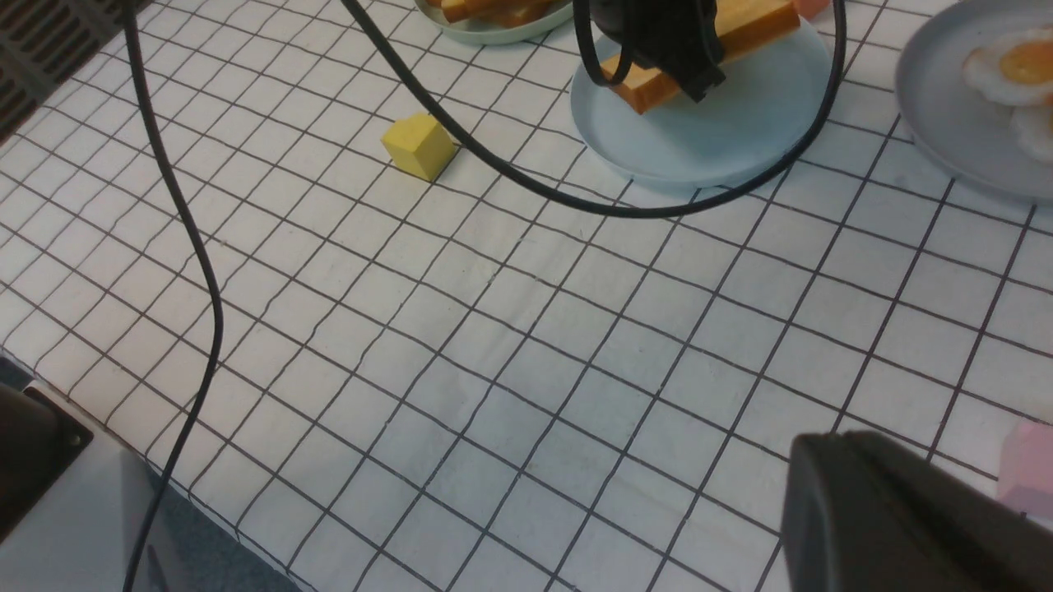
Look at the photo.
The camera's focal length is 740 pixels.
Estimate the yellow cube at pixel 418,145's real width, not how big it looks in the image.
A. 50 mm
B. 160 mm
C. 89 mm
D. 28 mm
A.

